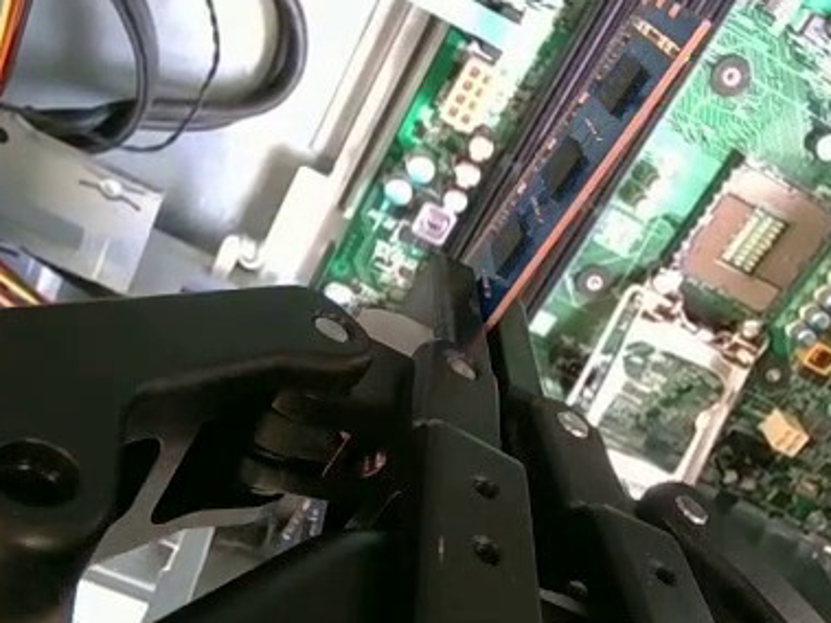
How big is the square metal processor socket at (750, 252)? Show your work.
True size: about 3.8 cm
Edges: (725, 292), (791, 188)
Size in pixels = sqrt((791 - 725)^2 + (292 - 188)^2) = 123 px
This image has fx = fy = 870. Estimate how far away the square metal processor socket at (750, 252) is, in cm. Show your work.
Depth = focal length * true size / size in pixels = 870 * 3.8 / 123 = 26.9 cm
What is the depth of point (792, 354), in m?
0.299
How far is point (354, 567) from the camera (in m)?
0.082
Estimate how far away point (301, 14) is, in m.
0.254
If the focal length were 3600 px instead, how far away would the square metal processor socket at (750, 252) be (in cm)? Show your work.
Depth = focal length * true size / size in pixels = 3600 * 3.8 / 123 = 111.2 cm
